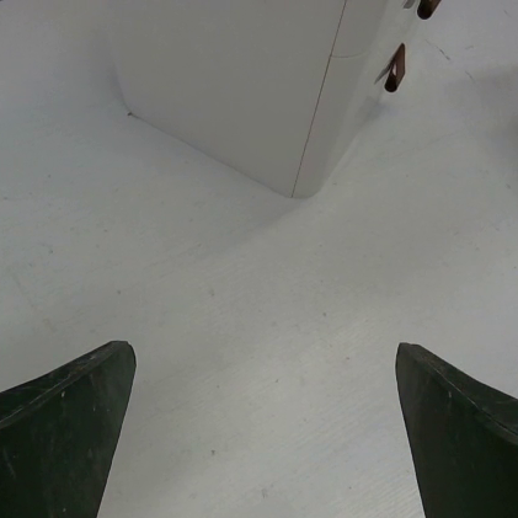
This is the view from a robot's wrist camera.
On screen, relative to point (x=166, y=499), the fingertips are higher.
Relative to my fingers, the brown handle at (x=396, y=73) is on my right.
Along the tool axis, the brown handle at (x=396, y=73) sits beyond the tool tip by 0.330 meters.
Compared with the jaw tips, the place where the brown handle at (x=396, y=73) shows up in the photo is higher.
